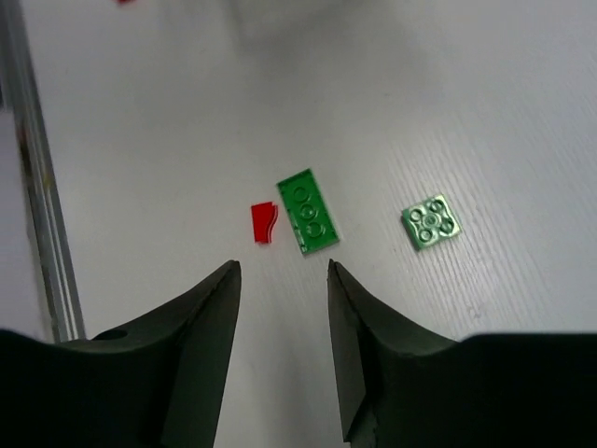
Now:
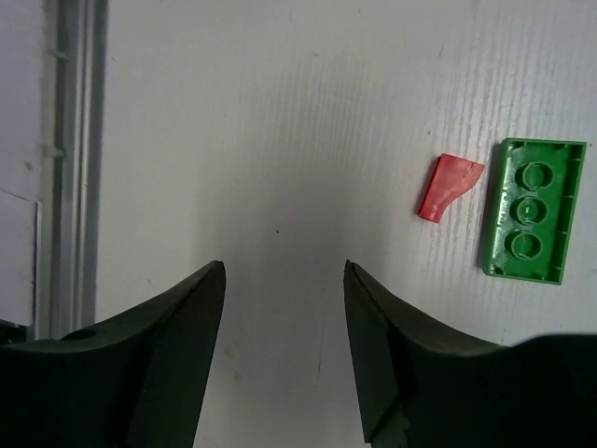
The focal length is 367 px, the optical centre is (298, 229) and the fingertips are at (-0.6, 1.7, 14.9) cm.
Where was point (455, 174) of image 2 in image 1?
[264, 213]
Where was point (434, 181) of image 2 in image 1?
[255, 221]
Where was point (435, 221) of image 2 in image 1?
[269, 242]
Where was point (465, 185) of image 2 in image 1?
[269, 215]
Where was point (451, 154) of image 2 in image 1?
[255, 204]
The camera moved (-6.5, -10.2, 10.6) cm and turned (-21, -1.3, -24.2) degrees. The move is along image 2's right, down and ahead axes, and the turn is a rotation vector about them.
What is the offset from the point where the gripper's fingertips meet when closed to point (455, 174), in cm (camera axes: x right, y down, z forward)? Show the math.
In image 1: (264, 213)
Lens distortion: small
With the camera's turn undone = (264, 213) rotated by (21, 1.3, 24.2) degrees = (310, 61)
Shift in x = 310 - 455 = -145 px
Pixels from centre = 310 - 298 = 12 px
Depth = (focal length * move right - pixels from centre * move ahead) / shift = (367 * (-6.5) - 12 * 10.6) / (-145) = (-2385.5 - 127.2) / (-145) = -2512.7 / (-145) = 17.3 cm
Right of the camera = (x - centre x) * depth / focal length = (455 - 298) * 17.3 / 367 = 7.4 cm
Down from the camera = (y - centre y) * depth / focal length = (174 - 229) * 17.3 / 367 = -2.6 cm
From the fingertips = (right, down, depth) - fingertips = (7.4, -2.6, 17.3) - (-0.6, 1.7, 14.9) = (8.0, -4.3, 2.4) cm
Between the fingers? no
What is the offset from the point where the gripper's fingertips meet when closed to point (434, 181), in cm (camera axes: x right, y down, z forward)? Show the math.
In image 1: (255, 221)
Lens distortion: small
With the camera's turn undone = (255, 221) rotated by (21, 1.3, 24.2) degrees = (297, 66)
Shift in x = 297 - 434 = -137 px
Pixels from centre = 297 - 298 = -1 px
Depth = (focal length * move right - pixels from centre * move ahead) / shift = (367 * (-6.5) - (-1) * 10.6) / (-137) = (-2385.5 - (-10.6)) / (-137) = -2374.9 / (-137) = 17.3 cm
Right of the camera = (x - centre x) * depth / focal length = (434 - 298) * 17.3 / 367 = 6.4 cm
Down from the camera = (y - centre y) * depth / focal length = (181 - 229) * 17.3 / 367 = -2.3 cm
From the fingertips = (right, down, depth) - fingertips = (6.4, -2.3, 17.3) - (-0.6, 1.7, 14.9) = (7.0, -4.0, 2.4) cm
Between the fingers? no
